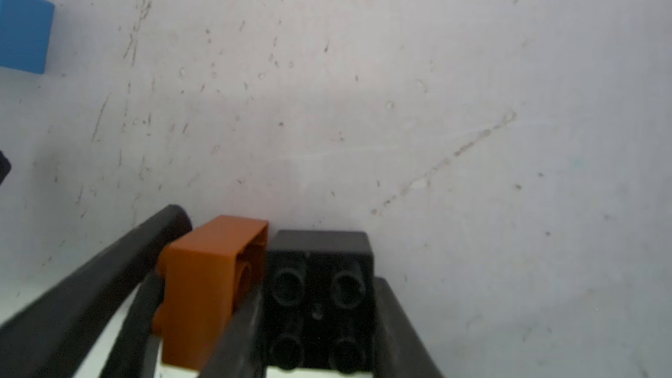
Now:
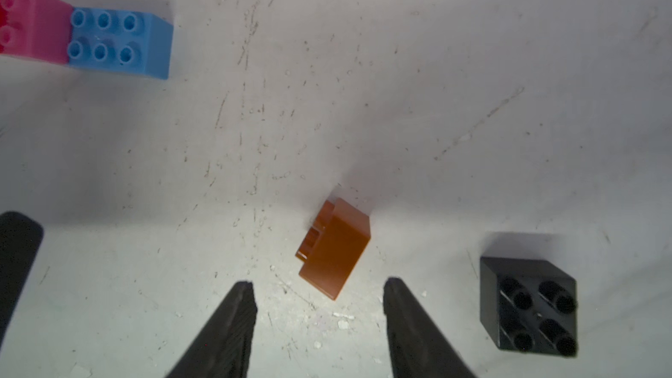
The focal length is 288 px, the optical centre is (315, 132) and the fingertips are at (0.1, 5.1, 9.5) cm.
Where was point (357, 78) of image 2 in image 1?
[272, 85]
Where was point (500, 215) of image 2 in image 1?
[467, 312]
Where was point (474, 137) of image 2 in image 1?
[434, 185]
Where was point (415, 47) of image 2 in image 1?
[355, 43]
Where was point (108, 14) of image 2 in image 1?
out of view
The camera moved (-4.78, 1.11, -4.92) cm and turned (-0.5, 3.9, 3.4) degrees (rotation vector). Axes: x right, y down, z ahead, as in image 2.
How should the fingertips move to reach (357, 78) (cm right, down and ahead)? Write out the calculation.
Match in image 1: (272, 85)
Lens distortion: small
Without the rotation = (272, 85) rotated by (0.5, -3.9, -3.4) degrees = (249, 85)
Shift in x = 249 - 357 = -108 px
Pixels from centre = 249 - 315 = -66 px
Depth = (focal length × move right - pixels from centre × move ahead) / shift = (288 × (-4.78) - (-66) × (-4.92)) / (-108) = (-1376.64 - 324.72) / (-108) = -1701.36 / (-108) = 15.8 cm
Right of the camera ≈ 2.3 cm
Down from the camera ≈ -2.7 cm
From the fingertips = (right, down, depth) - fingertips = (2.3, -2.7, 15.8) - (0.1, 5.1, 9.5) = (2.2, -7.8, 6.3) cm
Would closing now pinch that exact spot? no
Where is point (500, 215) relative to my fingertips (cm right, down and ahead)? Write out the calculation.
Match in image 1: (467, 312)
Lens distortion: small
Without the rotation = (467, 312) rotated by (0.5, -3.9, -3.4) degrees = (452, 294)
Shift in y = 294 - 215 = 79 px
Pixels from centre = 294 - 132 = 162 px
Depth = (focal length × move down - pixels from centre × move ahead) / shift = (288 × 1.11 - 162 × (-4.92)) / 79 = (319.68 - (-797.04)) / 79 = 1116.72 / 79 = 14.1 cm
Right of the camera ≈ 9.0 cm
Down from the camera ≈ 3.9 cm
From the fingertips = (right, down, depth) - fingertips = (9.0, 3.9, 14.1) - (0.1, 5.1, 9.5) = (8.9, -1.2, 4.6) cm
Would closing now pinch that exact spot? no
